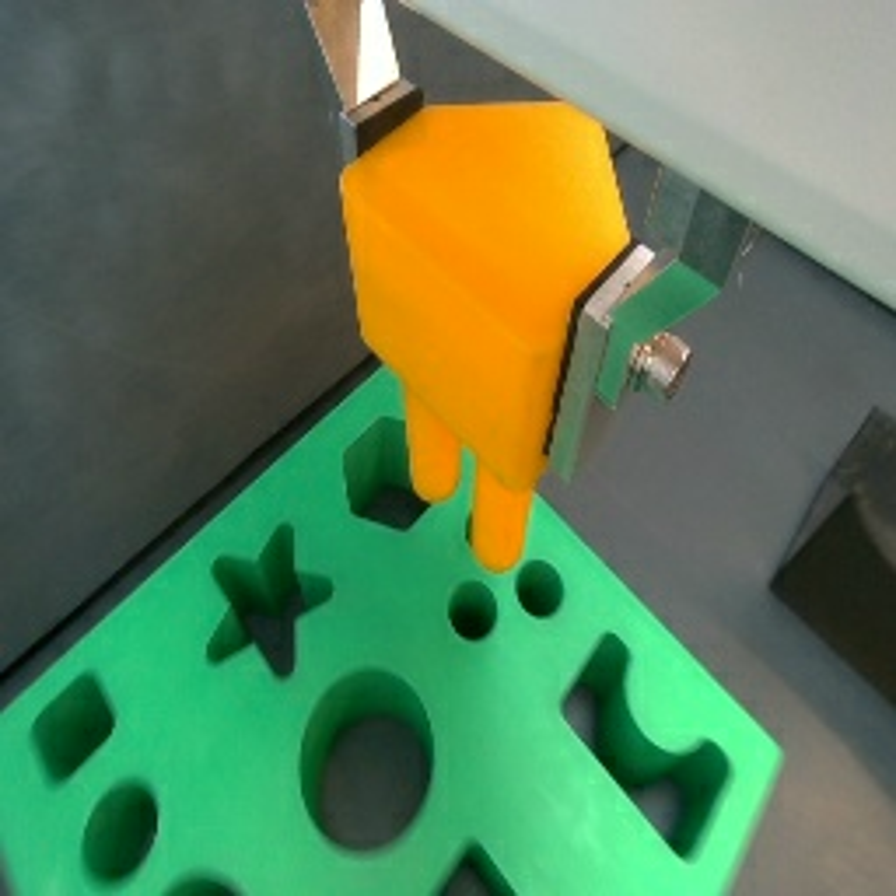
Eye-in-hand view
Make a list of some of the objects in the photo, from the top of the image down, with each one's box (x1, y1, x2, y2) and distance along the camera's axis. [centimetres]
green shape sorting board: [0, 371, 780, 896]; 21.9 cm
black block: [770, 410, 896, 704]; 27.0 cm

